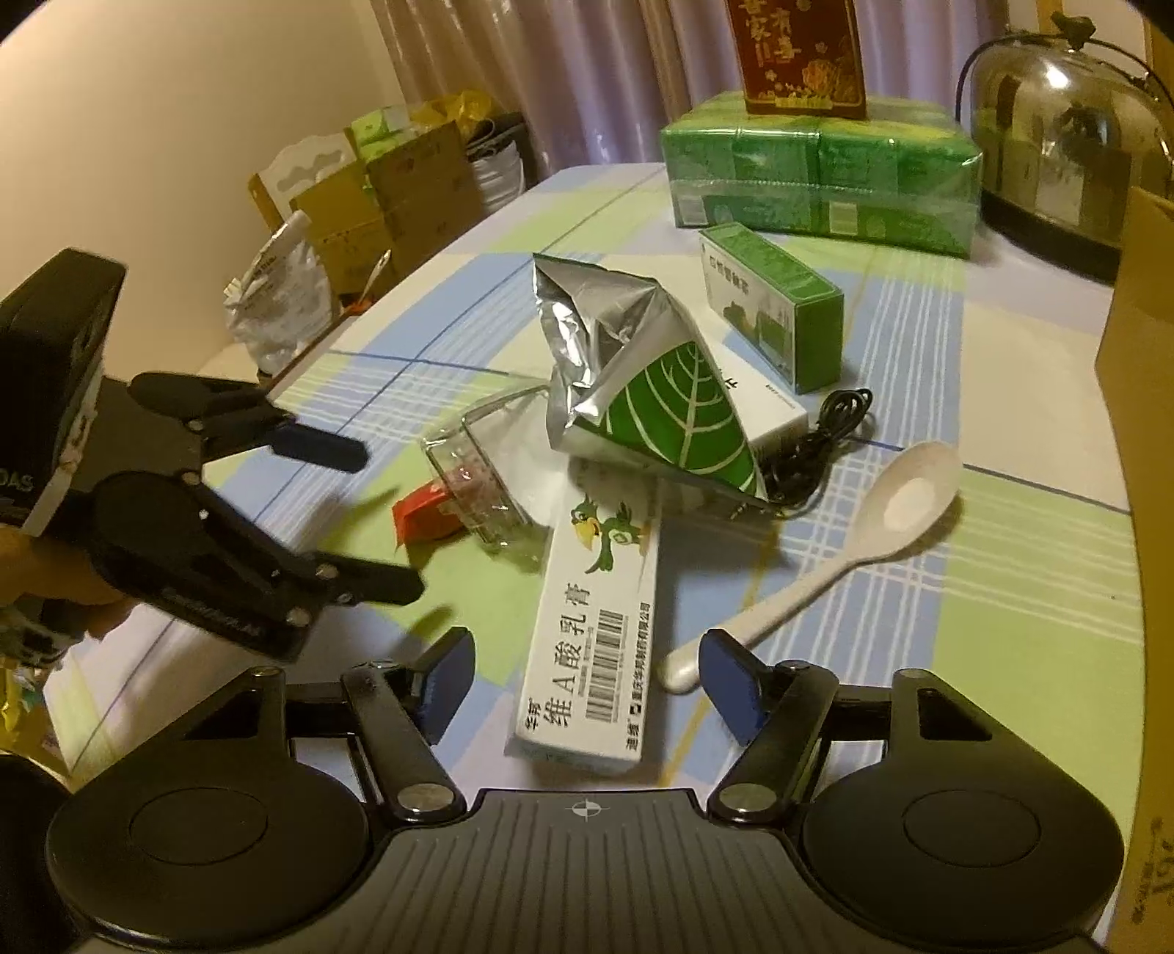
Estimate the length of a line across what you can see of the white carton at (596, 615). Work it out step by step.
True size ≈ 3.6 cm
Edges: (538, 607), (653, 623)
Size in pixels = √((653 − 538)² + (623 − 607)²) = 116 px
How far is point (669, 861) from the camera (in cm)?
4.7
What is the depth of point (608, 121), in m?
1.225
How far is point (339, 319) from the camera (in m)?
0.974
